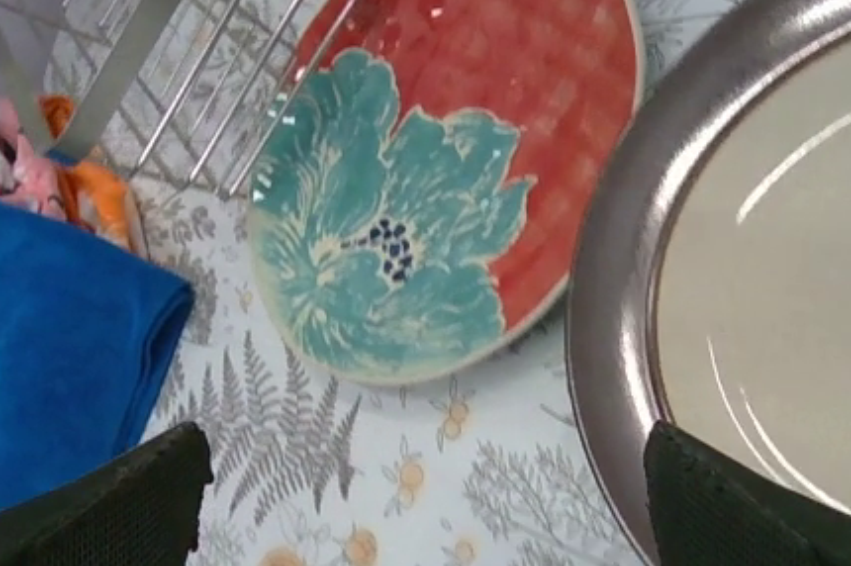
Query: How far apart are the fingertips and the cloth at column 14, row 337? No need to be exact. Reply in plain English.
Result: Estimated at 40 cm.
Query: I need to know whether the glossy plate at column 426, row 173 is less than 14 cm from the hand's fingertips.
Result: nope
